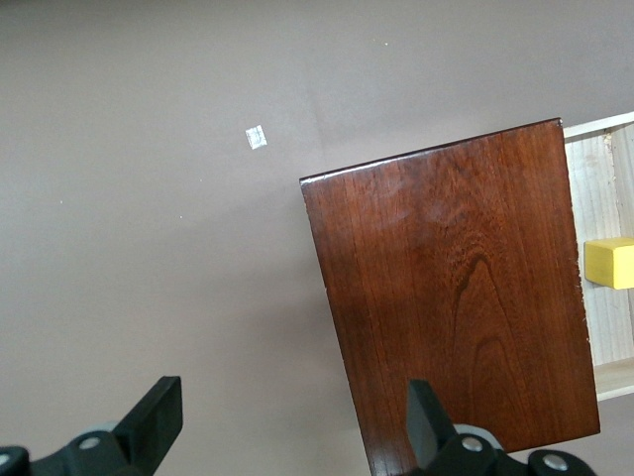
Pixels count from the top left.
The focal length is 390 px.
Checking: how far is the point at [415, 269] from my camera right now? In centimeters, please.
38.3 centimeters.
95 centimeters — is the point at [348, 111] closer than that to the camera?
Yes.
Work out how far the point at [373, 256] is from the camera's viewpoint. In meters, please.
0.380 meters.
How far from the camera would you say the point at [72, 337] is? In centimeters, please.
61.2 centimeters.
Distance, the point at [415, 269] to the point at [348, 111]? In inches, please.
11.2 inches.
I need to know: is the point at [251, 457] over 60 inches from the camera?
No.
